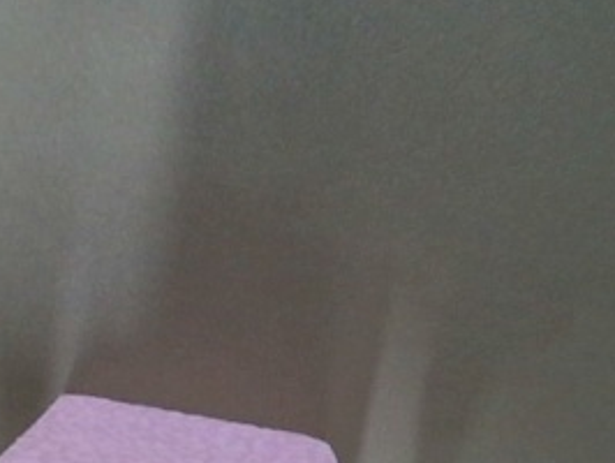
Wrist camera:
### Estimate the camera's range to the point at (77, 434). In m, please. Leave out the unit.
0.160

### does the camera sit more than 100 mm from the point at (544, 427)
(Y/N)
Y

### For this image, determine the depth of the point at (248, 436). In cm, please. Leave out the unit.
18.6

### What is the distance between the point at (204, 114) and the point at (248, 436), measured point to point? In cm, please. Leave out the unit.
6.8

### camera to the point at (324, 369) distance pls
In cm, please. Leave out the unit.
19.7

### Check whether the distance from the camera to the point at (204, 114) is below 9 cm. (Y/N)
N

